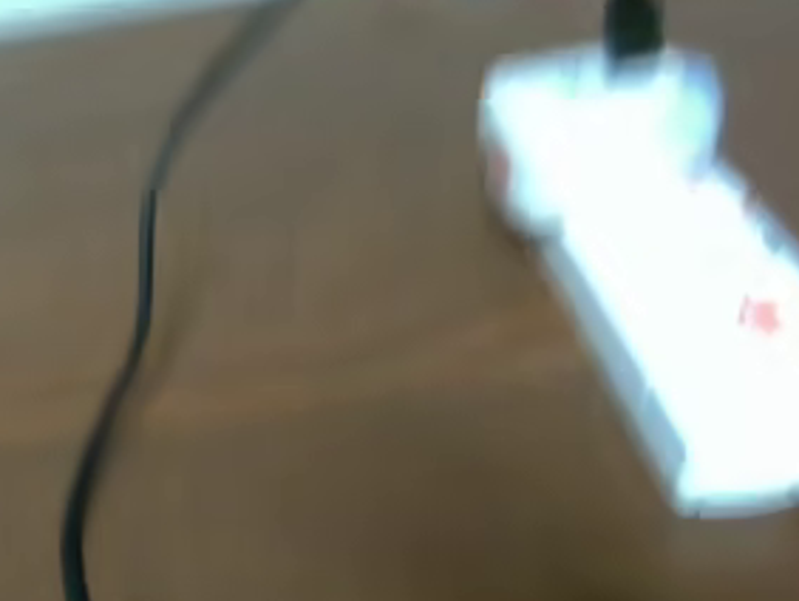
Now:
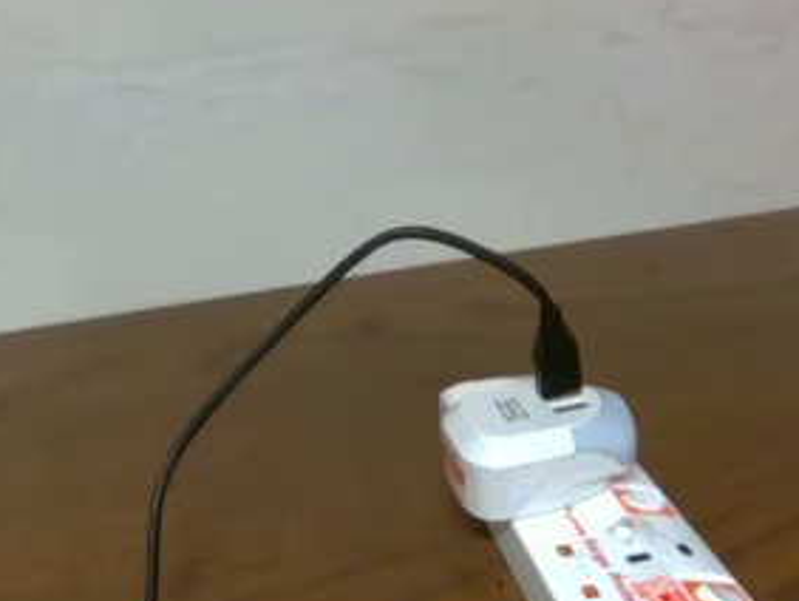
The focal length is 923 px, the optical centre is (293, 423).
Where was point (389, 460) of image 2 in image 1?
[417, 164]
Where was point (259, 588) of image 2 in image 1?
[267, 304]
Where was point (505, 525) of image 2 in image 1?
[553, 232]
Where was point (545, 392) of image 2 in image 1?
[615, 60]
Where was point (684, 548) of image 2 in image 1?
[768, 254]
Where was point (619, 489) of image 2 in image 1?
[693, 187]
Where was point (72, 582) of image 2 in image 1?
[55, 299]
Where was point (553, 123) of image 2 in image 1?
out of view
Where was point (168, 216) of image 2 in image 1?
out of view
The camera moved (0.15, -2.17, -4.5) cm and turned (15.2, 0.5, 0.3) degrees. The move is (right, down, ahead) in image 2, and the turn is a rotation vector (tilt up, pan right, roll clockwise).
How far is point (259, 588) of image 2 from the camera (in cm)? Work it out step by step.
Match in image 1: (267, 304)
Lens distortion: small
With the camera's turn undone = (267, 304) rotated by (-15.2, -0.5, -0.3) degrees = (259, 550)
Shift in y = 550 - 588 = -38 px
Pixels from centre = 550 - 423 = 127 px
Depth = (focal length * move down - pixels from centre * move ahead) / shift = (923 * (-2.17) - 127 * (-4.5)) / (-38) = (-2002.91 - (-571.5)) / (-38) = -1431.41 / (-38) = 37.7 cm
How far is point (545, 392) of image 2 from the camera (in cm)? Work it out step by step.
Match in image 1: (615, 60)
Lens distortion: small
With the camera's turn undone = (615, 60) rotated by (-15.2, -0.5, -0.3) degrees = (585, 321)
Shift in y = 321 - 392 = -71 px
Pixels from centre = 321 - 423 = -102 px
Depth = (focal length * move down - pixels from centre * move ahead) / shift = (923 * (-2.17) - (-102) * (-4.5)) / (-71) = (-2002.91 - 459) / (-71) = -2461.91 / (-71) = 34.7 cm
